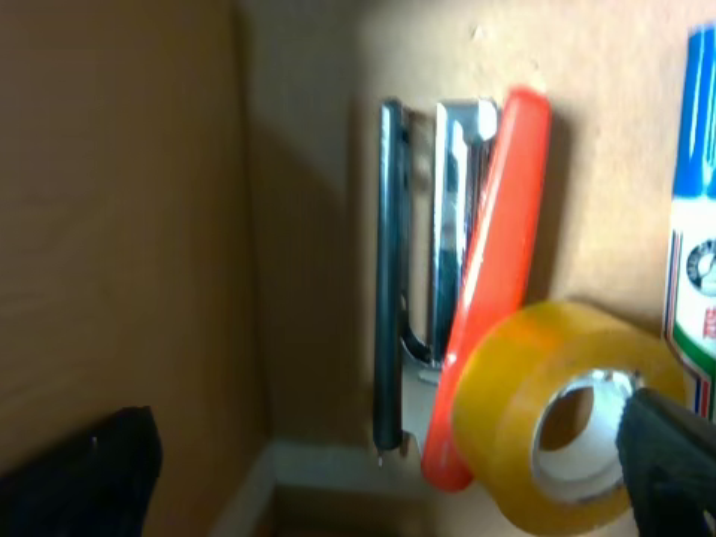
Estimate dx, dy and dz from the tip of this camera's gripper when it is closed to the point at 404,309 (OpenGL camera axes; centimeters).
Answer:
(1.1, 2.3, -4.1)

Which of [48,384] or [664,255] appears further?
[664,255]

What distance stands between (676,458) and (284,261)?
107mm

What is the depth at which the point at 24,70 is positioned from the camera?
7.7 centimetres

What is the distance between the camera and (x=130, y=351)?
0.10 metres

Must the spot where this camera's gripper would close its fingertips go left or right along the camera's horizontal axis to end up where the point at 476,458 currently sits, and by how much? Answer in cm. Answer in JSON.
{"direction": "right", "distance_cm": 2.6}

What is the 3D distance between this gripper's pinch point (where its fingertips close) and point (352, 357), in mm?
55

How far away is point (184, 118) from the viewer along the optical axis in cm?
11.7

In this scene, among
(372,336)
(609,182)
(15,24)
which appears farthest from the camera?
(372,336)

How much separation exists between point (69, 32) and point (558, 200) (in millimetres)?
114

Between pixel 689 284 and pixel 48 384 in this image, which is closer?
pixel 48 384

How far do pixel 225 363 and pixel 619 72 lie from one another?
0.418 feet

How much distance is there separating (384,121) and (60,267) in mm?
79

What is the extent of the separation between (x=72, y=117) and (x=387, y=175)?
0.07m

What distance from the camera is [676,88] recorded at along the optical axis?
0.379 feet

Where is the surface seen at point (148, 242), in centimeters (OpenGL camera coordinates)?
(-4.5, 0.6, -10.5)

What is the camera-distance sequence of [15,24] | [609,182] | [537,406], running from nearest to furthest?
[15,24] → [537,406] → [609,182]

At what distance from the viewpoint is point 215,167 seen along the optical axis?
0.13 meters

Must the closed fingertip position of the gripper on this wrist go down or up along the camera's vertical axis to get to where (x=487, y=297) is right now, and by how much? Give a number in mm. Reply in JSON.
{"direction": "up", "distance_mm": 27}

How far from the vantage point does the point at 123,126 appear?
9.7 centimetres

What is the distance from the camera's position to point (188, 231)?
0.12m

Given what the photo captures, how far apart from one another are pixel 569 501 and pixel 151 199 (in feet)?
0.38

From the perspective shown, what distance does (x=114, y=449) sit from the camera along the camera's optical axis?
0.268 ft

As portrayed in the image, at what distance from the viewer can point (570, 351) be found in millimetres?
102

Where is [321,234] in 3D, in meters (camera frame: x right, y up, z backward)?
(-0.011, 0.010, -0.143)

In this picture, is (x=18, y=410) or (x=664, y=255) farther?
(x=664, y=255)

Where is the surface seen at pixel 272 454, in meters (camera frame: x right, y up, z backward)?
(-0.029, -0.062, -0.162)
